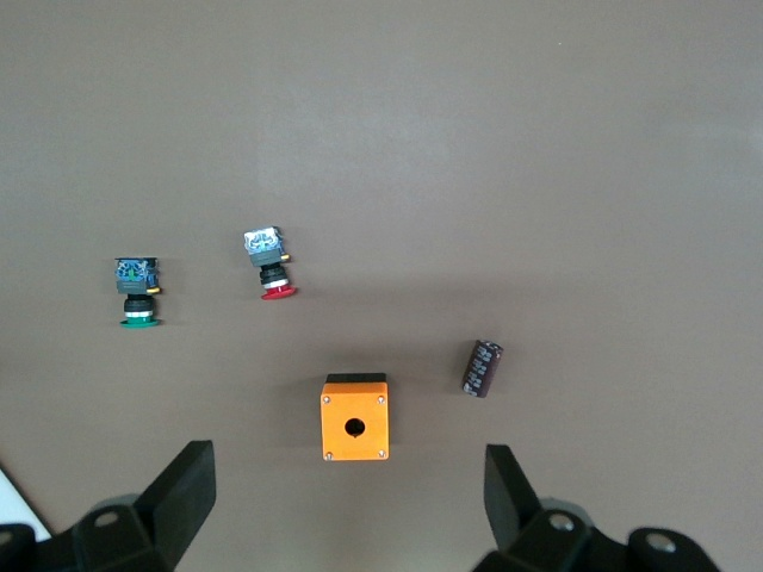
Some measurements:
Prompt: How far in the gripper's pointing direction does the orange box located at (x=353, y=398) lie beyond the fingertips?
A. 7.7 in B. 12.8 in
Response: B.

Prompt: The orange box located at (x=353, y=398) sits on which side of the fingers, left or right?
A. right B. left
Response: B.

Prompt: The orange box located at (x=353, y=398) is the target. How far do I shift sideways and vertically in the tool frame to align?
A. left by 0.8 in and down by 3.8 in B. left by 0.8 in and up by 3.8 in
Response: A.

